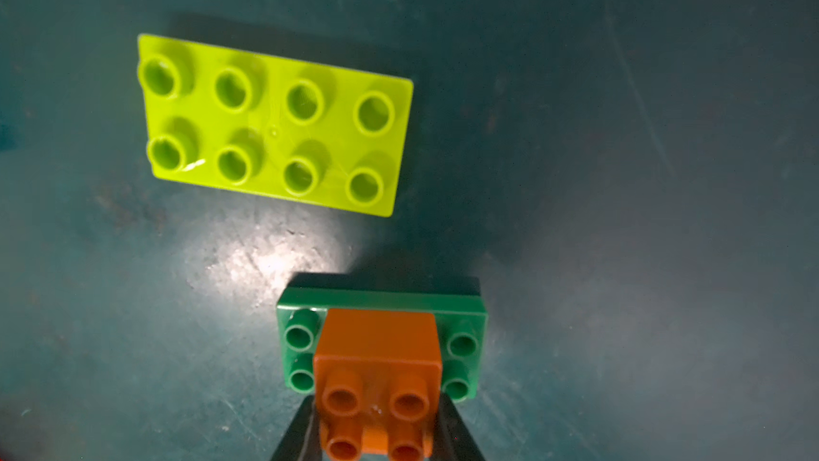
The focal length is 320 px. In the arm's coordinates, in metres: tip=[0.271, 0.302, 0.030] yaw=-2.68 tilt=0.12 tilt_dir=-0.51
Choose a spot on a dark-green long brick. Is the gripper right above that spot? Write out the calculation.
Dark-green long brick: at (378, 297)
Going straight down, the gripper lands at: (368, 416)
Offset right in the image ~ 0.002 m
Offset up in the image ~ 0.028 m
Image right, in the arm's axes = (cos(yaw), sin(yaw)) = (cos(-2.68), sin(-2.68)) = (-0.895, -0.445)
Image up, in the arm's axes = (-sin(yaw), cos(yaw)) = (0.445, -0.895)
Move = offset right * image right + offset up * image up = 0.002 * (-0.895, -0.445) + 0.028 * (0.445, -0.895) = (0.011, -0.026) m
Goal = tip + move = (0.271, 0.302) + (0.011, -0.026) = (0.282, 0.276) m
Length of the move = sqrt(0.011**2 + (-0.026)**2) = 0.028 m
Lined up (within 0.02 m)? 0.028 >= 0.02, so no
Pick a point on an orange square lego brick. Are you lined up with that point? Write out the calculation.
Orange square lego brick: at (378, 348)
Going straight down, the gripper lands at: (368, 416)
Offset right in the image ~ 0.002 m
Offset up in the image ~ 0.027 m
Image right, in the arm's axes = (cos(yaw), sin(yaw)) = (cos(-2.68), sin(-2.68)) = (-0.895, -0.445)
Image up, in the arm's axes = (-sin(yaw), cos(yaw)) = (0.445, -0.895)
Move = offset right * image right + offset up * image up = 0.002 * (-0.895, -0.445) + 0.027 * (0.445, -0.895) = (0.010, -0.025) m
Goal = tip + move = (0.271, 0.302) + (0.010, -0.025) = (0.281, 0.277) m
Length of the move = sqrt(0.010**2 + (-0.025)**2) = 0.027 m
Lined up (within 0.02 m)? 0.027 >= 0.02, so no
